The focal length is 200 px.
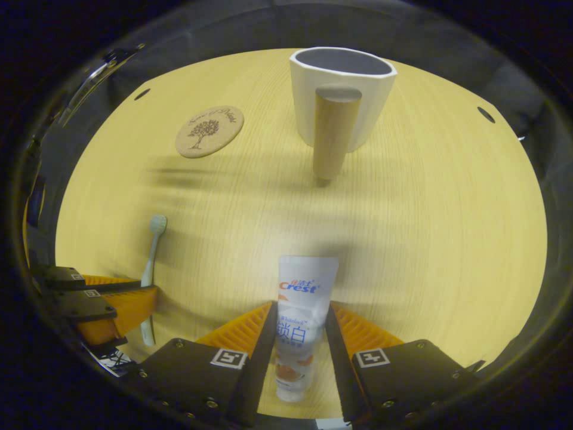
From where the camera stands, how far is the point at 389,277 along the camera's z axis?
0.430ft

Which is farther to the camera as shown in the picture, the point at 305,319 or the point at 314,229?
the point at 314,229

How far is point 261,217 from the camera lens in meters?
0.160

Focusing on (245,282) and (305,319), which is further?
(245,282)

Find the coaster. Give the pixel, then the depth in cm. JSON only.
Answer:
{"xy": [209, 131], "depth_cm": 19.3}

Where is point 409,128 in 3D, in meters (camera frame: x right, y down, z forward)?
(0.139, -0.116, 0.166)

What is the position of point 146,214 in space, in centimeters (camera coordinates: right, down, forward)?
(-16.2, -0.2, 17.7)

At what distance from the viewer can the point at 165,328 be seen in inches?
5.53

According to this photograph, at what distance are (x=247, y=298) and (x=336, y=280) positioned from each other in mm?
75

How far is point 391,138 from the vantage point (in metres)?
0.164

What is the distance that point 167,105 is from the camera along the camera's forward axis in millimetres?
233

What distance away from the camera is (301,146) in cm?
17.5

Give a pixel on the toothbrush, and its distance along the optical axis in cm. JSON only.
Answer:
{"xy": [151, 257], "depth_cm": 16.1}

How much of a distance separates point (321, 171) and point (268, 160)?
6.0 centimetres

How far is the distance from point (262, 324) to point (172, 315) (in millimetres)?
117

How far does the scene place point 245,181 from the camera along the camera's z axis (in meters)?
0.171

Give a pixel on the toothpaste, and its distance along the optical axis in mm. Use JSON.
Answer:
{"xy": [300, 322], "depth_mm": 111}

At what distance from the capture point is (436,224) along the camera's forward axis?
0.136 meters

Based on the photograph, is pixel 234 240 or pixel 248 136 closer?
pixel 234 240

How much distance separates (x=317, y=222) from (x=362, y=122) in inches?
3.95
